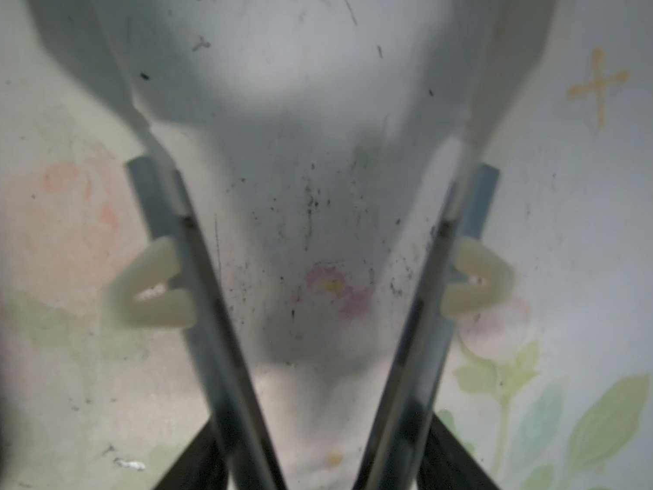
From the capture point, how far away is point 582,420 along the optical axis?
14.0cm

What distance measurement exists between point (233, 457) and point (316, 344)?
0.052 meters

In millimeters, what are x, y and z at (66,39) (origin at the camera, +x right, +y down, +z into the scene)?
(-80, -59, 90)

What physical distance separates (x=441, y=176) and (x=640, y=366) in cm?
13.2

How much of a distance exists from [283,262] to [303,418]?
0.061 meters

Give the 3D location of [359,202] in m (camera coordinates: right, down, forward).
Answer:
(0.012, -0.014, 0.110)

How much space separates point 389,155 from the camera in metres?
0.109

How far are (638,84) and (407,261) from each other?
4.34 inches

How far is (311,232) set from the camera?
0.357 ft

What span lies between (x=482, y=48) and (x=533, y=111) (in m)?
0.030

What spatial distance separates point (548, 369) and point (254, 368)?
5.07 inches

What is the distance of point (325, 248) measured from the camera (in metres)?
0.111

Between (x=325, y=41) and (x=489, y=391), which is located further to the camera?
(x=489, y=391)

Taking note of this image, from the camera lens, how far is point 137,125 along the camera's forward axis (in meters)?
0.096

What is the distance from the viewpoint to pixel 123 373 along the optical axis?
10.6cm

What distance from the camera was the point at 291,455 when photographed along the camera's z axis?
0.395ft

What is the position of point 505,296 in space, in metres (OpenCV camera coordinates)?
(0.074, 0.020, 0.124)

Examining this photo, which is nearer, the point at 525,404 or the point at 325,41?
the point at 325,41

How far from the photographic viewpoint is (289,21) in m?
0.098

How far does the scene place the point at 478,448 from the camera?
0.133 m
